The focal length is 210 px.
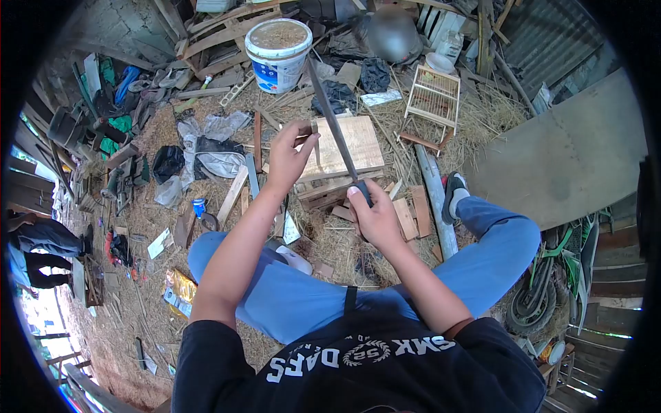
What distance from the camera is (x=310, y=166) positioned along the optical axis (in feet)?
2.072

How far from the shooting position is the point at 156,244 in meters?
0.813

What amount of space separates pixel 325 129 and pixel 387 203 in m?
0.422

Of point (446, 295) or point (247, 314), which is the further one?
point (247, 314)

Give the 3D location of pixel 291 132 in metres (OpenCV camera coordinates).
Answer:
(-0.072, -0.139, 0.358)

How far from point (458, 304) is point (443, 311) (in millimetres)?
40

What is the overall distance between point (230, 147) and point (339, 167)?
0.579 m

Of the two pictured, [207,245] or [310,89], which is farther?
[310,89]

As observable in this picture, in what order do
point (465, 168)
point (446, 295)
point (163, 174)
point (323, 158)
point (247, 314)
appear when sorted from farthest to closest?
point (465, 168) → point (163, 174) → point (323, 158) → point (247, 314) → point (446, 295)

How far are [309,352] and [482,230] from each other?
596 mm

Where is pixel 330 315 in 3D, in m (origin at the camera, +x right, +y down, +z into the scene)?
(-0.002, 0.238, 0.433)

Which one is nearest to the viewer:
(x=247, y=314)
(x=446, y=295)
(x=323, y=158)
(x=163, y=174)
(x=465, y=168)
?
(x=446, y=295)

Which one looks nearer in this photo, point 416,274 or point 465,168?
point 416,274

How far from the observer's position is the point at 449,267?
1.557ft

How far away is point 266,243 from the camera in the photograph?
817 mm

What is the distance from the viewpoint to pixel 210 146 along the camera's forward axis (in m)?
0.851

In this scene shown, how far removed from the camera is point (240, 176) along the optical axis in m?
0.888

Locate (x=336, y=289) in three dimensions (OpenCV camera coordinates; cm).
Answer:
(1.2, 18.9, 47.6)

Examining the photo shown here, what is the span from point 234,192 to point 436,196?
0.911 metres

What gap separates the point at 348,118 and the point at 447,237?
65.7 cm

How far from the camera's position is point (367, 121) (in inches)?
26.58

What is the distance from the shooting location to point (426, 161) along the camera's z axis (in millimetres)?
897

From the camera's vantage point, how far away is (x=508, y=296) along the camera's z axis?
85.3 cm
